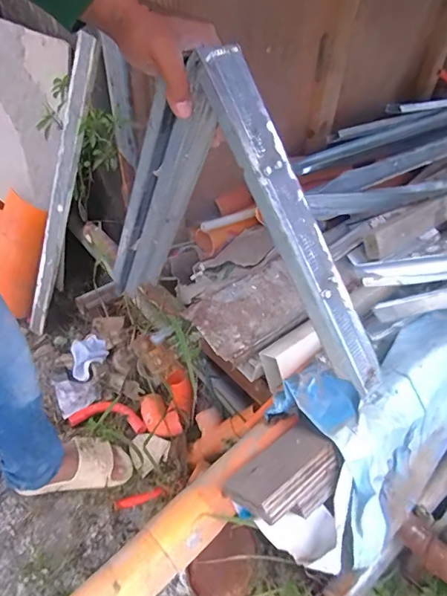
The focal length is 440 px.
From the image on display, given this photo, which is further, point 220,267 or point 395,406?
point 220,267

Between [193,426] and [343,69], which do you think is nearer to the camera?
[193,426]

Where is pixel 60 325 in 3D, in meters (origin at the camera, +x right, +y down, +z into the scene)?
(-0.512, 0.087, 1.372)

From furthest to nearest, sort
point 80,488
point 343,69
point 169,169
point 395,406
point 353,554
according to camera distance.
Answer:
point 343,69
point 80,488
point 395,406
point 353,554
point 169,169

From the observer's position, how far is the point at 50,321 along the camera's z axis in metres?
1.366

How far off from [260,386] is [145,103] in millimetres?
656

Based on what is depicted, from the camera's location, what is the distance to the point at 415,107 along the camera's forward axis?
52.00 inches

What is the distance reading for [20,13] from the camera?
1.290 m

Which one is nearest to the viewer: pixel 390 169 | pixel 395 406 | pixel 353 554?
pixel 353 554

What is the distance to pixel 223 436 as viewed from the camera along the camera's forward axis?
1032 millimetres

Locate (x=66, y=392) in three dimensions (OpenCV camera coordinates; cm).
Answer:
(-42.4, 25.3, 117.8)

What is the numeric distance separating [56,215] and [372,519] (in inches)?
38.77

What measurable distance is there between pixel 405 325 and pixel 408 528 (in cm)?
37.3

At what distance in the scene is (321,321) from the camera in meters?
0.448

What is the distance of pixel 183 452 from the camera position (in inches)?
42.34

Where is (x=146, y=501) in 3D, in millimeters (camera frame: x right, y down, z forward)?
(-175, 462, 993)

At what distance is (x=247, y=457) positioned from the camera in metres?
0.742

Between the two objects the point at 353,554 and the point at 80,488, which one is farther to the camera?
the point at 80,488

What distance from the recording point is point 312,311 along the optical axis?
1.458 feet

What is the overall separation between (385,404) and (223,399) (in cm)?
47.5

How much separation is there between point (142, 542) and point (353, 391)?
0.406 meters

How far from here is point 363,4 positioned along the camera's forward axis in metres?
1.236

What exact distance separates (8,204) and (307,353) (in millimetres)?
933
